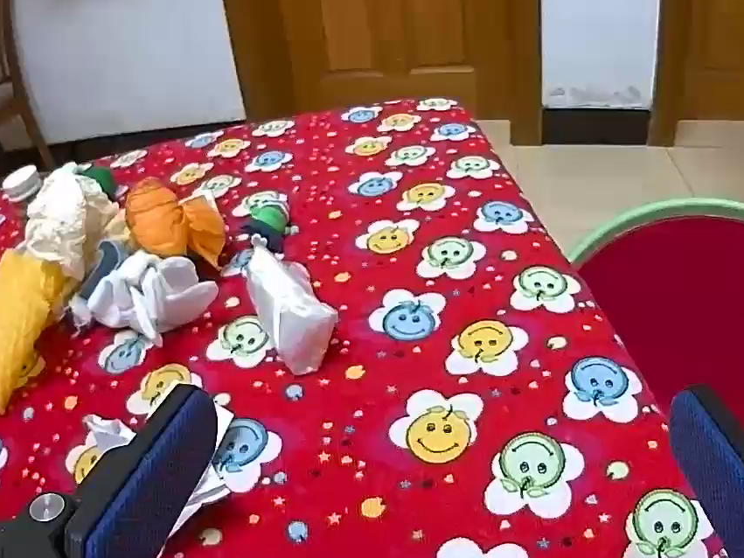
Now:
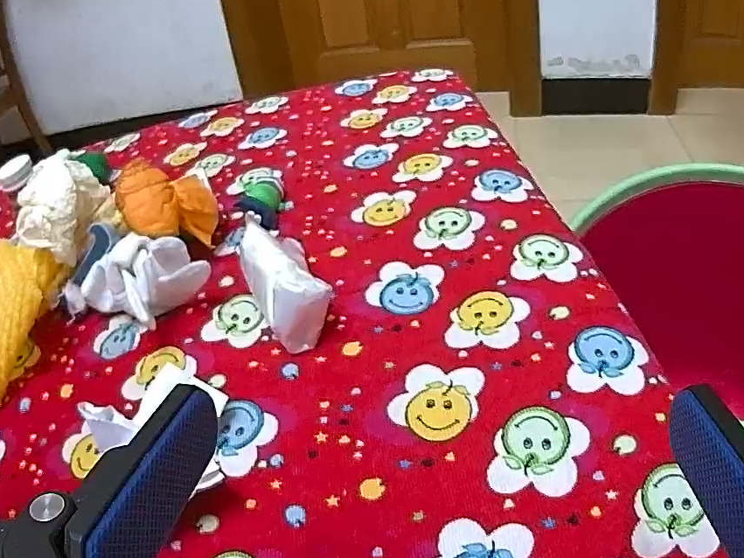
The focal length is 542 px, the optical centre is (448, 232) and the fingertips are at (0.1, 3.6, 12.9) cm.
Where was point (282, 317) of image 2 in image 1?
[287, 340]
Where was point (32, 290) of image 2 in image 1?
[39, 302]
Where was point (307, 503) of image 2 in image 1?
[309, 519]
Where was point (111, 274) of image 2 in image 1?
[119, 290]
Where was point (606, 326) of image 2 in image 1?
[602, 357]
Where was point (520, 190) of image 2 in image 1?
[521, 222]
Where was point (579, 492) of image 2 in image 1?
[573, 515]
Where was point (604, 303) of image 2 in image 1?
[600, 335]
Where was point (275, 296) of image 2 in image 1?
[282, 318]
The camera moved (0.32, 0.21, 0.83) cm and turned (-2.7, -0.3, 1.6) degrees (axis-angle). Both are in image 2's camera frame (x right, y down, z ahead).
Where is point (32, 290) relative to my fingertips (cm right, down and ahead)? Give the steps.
Same point in image 1: (39, 302)
Lens distortion: too large to triangulate
Depth ≈ 23.0 cm
Right of the camera ≈ -22.7 cm
Down from the camera ≈ 3.2 cm
From the fingertips = (right, down, depth) − fingertips = (-22.7, 3.2, 23.0) − (0.1, 3.6, 12.9) = (-22.8, -0.4, 10.1) cm
Between the fingers? no
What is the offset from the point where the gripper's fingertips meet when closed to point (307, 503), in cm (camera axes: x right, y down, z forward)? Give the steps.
Same point in image 1: (309, 519)
Lens distortion: large, but it mostly cancels out here
With the camera's turn undone = (309, 519) rotated by (2.7, 0.3, -1.6) degrees = (323, 490)
Parallax in x = 323 − 307 = 16 px
Pixels from centre = 323 − 448 = -125 px
Depth = (focal length × move right − pixels from centre × move ahead) ÷ parallax = (542 × 0.32 − (-125) × 0.83) ÷ 16 = (173.44 − (-103.75)) ÷ 16 = 277.19 ÷ 16 = 17.3 cm
Right of the camera ≈ -5.1 cm
Down from the camera ≈ 9.7 cm
From the fingertips = (right, down, depth) − fingertips = (-5.1, 9.7, 17.3) − (0.1, 3.6, 12.9) = (-5.2, 6.1, 4.4) cm
Between the fingers? no
